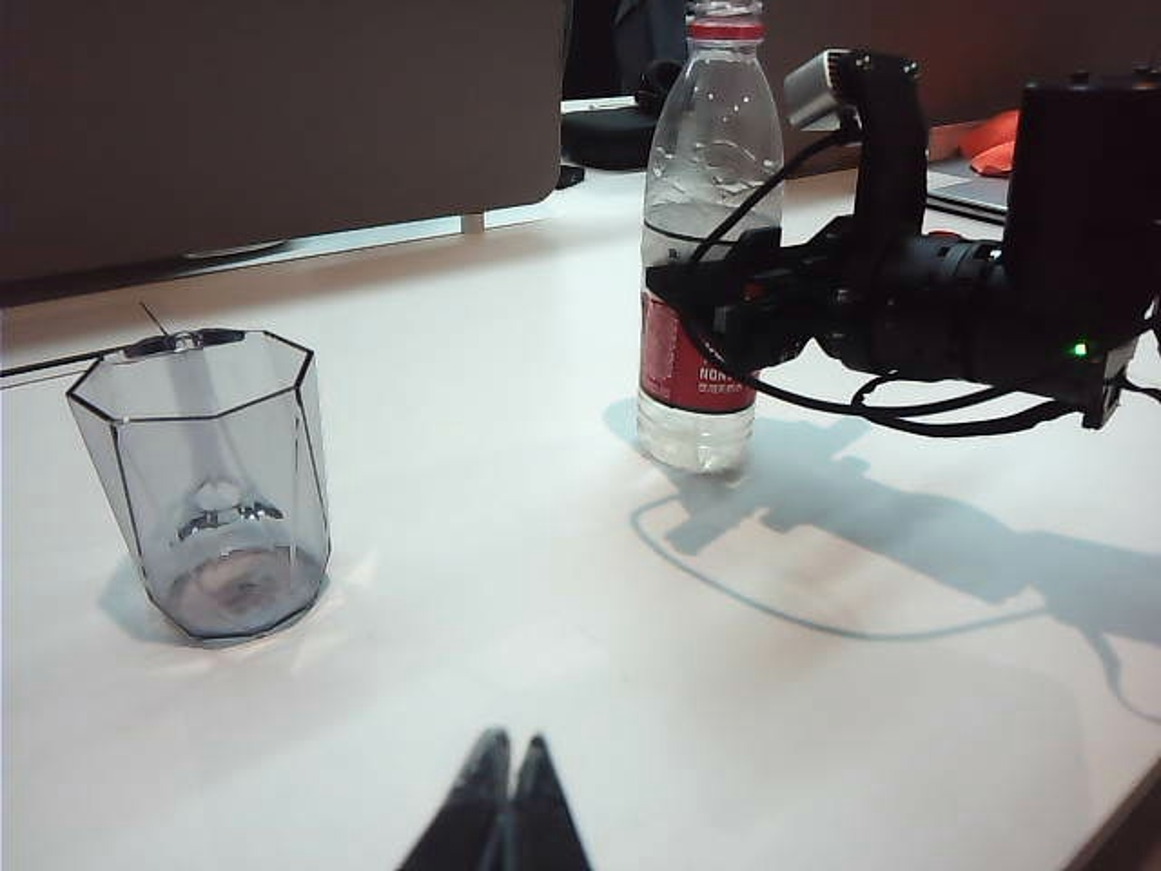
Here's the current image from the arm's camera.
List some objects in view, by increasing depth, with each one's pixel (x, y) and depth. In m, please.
clear plastic cup: [204, 447]; 0.276 m
laptop: [953, 187]; 0.977 m
orange object: [996, 160]; 1.040 m
orange object: [1002, 127]; 1.112 m

